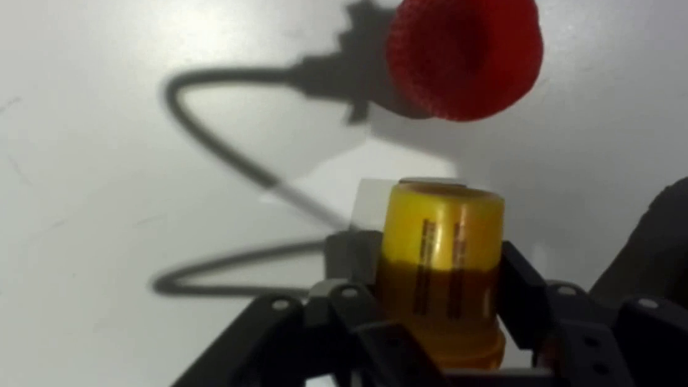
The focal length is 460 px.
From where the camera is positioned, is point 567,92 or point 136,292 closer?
point 567,92

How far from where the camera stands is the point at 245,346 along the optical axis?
100mm

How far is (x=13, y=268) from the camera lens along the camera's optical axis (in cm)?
18.1

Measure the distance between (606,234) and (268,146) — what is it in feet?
0.45

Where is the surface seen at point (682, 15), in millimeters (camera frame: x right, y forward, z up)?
(115, 155, 60)

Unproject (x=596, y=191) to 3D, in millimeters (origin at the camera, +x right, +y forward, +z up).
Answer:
(97, 174, 1)

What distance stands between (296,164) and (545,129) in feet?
0.30

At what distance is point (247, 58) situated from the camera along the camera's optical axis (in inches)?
6.25

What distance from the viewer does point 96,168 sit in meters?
0.17

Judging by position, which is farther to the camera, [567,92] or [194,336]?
[194,336]

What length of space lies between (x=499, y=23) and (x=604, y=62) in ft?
0.21

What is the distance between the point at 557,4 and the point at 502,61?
5.1 cm

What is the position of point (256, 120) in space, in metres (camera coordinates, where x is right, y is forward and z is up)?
(-0.032, 0.165, 0.026)

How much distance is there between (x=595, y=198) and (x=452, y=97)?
0.09m

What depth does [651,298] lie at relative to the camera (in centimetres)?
11.8

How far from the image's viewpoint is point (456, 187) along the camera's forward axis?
0.16m

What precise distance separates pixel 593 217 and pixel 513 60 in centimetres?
8.7

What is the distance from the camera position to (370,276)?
149 millimetres

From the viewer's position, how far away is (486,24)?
12.1cm

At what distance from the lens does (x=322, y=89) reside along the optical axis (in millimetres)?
162

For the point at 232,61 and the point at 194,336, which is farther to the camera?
the point at 194,336
